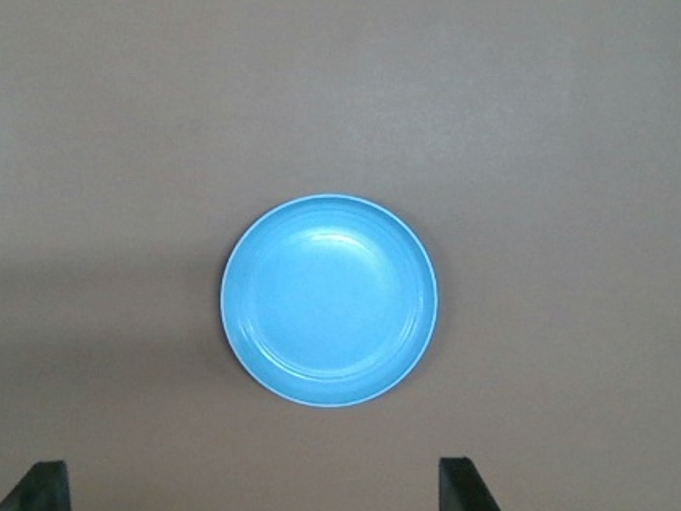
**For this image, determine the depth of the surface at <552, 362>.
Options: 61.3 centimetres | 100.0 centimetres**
61.3 centimetres

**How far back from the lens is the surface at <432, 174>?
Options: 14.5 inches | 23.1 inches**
23.1 inches

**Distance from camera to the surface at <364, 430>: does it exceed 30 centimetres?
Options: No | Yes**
Yes

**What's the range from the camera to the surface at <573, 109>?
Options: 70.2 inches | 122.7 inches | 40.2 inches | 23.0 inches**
23.0 inches

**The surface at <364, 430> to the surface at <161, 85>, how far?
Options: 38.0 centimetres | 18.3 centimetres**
38.0 centimetres

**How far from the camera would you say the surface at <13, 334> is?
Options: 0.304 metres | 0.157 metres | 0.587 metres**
0.587 metres

